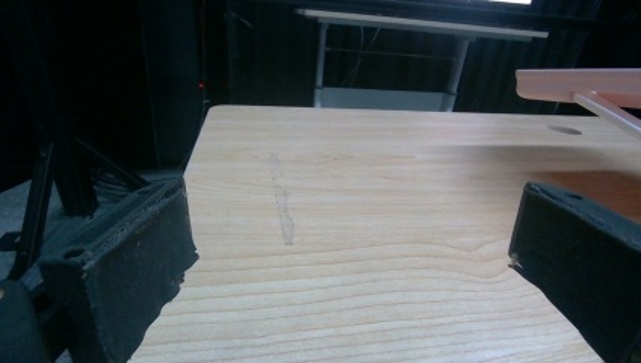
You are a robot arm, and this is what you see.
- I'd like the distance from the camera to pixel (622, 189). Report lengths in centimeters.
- 33.9 cm
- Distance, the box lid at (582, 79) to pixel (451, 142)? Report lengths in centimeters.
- 14.9 cm
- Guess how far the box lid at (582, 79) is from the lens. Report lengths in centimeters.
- 35.1 cm
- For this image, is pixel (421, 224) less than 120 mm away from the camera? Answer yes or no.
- no
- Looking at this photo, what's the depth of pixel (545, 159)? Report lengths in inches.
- 15.8 in
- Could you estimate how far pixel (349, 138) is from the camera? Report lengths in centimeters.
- 41.7 cm
